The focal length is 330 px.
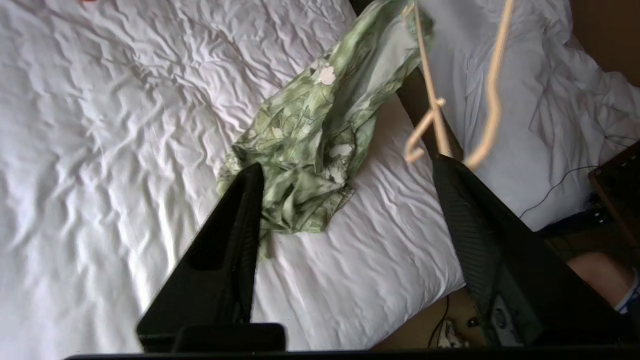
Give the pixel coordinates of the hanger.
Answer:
(493, 89)

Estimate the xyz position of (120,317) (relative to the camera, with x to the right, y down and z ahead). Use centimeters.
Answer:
(-31.6, 21.2, 50.8)

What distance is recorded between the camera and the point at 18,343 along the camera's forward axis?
1.471ft

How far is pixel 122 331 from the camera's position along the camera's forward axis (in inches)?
19.74

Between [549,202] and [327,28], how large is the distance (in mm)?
1030

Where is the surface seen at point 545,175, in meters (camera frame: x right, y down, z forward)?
(0.841, -0.035, 1.189)

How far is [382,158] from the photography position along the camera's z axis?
86.6cm

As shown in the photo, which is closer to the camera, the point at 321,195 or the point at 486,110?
the point at 321,195

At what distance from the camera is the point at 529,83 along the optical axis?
1234 millimetres

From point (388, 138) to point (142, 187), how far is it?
24.50 inches

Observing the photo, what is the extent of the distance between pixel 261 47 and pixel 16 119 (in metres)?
0.53

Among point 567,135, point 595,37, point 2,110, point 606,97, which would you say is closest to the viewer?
point 2,110

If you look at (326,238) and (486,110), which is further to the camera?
(486,110)

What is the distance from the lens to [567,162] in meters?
1.19

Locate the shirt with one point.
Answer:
(310, 135)

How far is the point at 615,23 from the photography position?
6.479ft

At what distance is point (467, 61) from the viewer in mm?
1360

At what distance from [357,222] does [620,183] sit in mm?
914

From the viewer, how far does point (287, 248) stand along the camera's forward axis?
26.44 inches
